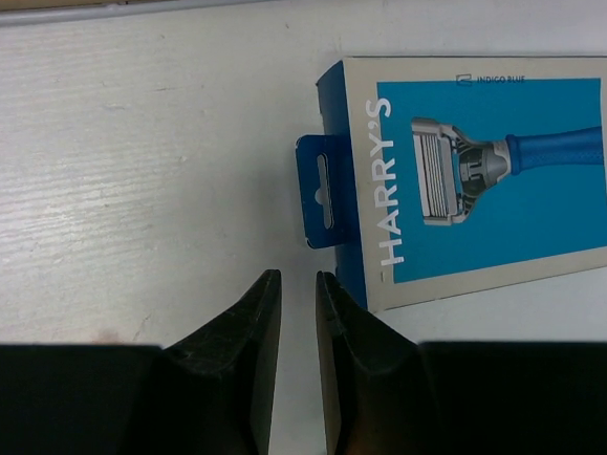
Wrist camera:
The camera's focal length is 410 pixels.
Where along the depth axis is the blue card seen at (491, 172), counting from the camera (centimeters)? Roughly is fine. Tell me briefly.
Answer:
From the lens, the blue card seen at (491, 172) is about 20 cm away.
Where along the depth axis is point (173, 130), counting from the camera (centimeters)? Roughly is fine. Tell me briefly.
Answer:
From the lens, point (173, 130) is about 19 cm away.
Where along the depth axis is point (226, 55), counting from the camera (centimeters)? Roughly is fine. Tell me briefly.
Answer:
From the lens, point (226, 55) is about 19 cm away.
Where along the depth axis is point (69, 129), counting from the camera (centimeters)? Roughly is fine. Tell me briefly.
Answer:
From the lens, point (69, 129) is about 17 cm away.
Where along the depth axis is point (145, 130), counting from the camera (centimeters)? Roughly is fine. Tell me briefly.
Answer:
From the lens, point (145, 130) is about 18 cm away.
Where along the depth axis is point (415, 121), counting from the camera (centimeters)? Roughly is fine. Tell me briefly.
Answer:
From the lens, point (415, 121) is about 19 cm away.
